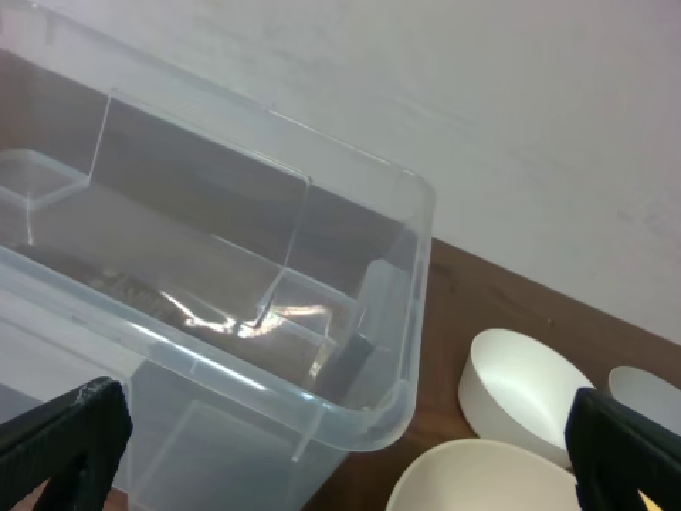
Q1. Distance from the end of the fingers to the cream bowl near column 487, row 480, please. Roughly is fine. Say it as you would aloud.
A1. Twenty-one centimetres.

